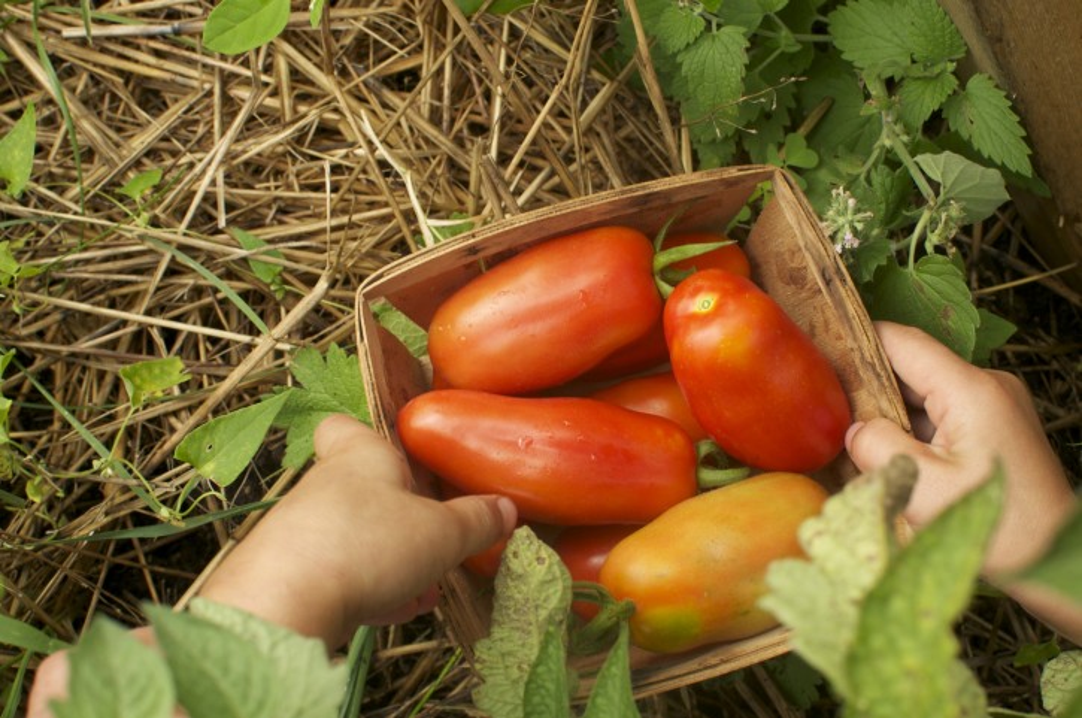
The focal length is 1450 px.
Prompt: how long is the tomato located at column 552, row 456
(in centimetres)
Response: approximately 10.8 cm

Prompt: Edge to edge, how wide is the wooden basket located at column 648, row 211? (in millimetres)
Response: approximately 182 mm

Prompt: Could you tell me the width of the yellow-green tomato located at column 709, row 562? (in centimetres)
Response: approximately 5.2 cm

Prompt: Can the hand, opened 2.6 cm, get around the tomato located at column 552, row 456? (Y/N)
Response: N

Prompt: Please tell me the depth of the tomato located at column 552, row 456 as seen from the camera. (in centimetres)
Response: approximately 51.5 cm

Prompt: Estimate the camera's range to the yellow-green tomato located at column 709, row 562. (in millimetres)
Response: approximately 493 mm

